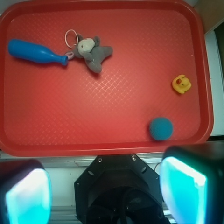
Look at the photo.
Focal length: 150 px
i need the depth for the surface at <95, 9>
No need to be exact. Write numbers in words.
twenty-nine centimetres

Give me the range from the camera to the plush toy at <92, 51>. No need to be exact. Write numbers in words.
twenty-five centimetres

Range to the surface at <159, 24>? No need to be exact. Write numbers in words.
thirty centimetres

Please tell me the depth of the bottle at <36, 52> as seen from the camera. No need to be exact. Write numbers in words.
twenty-six centimetres

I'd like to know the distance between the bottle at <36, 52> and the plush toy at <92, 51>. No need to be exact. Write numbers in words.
ten centimetres

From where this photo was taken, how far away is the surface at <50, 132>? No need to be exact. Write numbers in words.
twenty-seven centimetres

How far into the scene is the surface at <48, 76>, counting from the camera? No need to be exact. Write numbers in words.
twenty-eight centimetres

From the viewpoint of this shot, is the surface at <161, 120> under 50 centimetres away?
yes

